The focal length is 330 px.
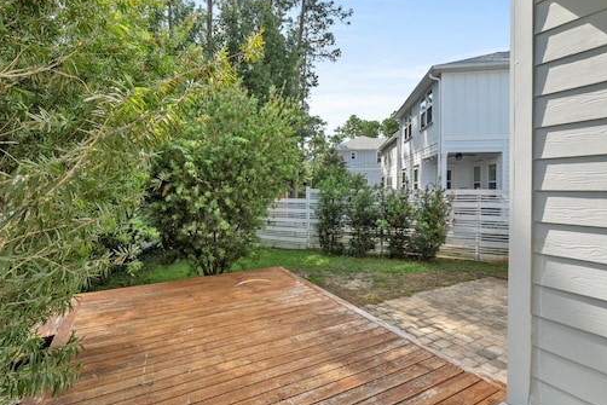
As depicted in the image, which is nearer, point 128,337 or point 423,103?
point 128,337

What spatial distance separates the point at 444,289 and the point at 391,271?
1028 mm

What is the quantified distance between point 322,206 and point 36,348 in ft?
19.7

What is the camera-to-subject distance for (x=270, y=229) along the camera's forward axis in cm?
767

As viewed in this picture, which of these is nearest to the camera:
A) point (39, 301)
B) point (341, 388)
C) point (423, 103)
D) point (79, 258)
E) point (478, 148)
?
point (39, 301)

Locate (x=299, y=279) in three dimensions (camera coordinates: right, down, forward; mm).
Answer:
(-57, 915, 4008)

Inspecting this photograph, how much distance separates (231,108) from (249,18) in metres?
7.14

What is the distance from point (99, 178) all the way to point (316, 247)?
657cm

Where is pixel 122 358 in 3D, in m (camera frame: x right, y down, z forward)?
(-1.21, 1.04, 2.23)

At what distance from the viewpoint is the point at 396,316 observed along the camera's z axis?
3.87m

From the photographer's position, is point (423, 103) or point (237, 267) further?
point (423, 103)

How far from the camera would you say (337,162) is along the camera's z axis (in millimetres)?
15224

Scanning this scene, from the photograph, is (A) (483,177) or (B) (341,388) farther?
(A) (483,177)

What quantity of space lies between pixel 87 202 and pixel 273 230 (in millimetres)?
6459

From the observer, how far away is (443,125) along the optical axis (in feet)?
28.7

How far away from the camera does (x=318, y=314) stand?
3003 mm

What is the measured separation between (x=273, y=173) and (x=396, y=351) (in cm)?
278

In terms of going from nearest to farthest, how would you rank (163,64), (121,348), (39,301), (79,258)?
(39,301), (79,258), (121,348), (163,64)

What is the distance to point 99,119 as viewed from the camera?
1149mm

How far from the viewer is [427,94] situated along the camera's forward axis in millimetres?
9953

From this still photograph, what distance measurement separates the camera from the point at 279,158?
4.52 metres

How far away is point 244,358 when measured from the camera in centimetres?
227

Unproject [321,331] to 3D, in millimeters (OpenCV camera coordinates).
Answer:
(133, 1016, 2682)
